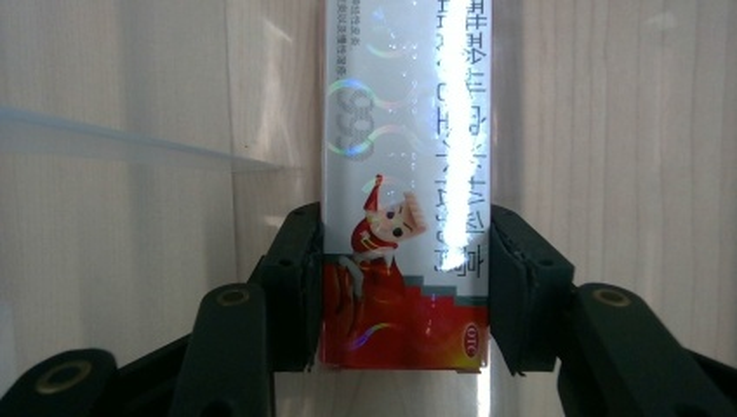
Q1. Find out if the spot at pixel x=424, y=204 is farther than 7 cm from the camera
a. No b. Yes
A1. b.

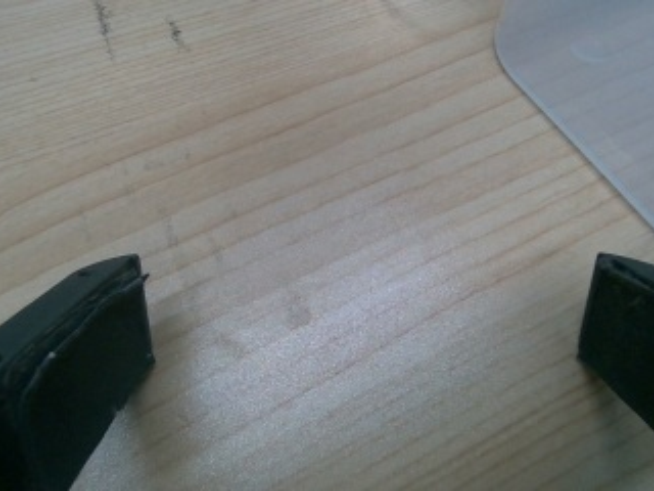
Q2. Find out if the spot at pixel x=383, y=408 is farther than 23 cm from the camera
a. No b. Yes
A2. a.

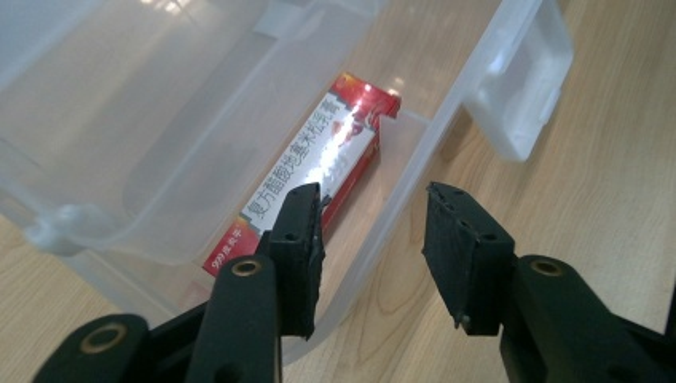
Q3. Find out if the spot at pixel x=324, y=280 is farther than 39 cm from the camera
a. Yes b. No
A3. b.

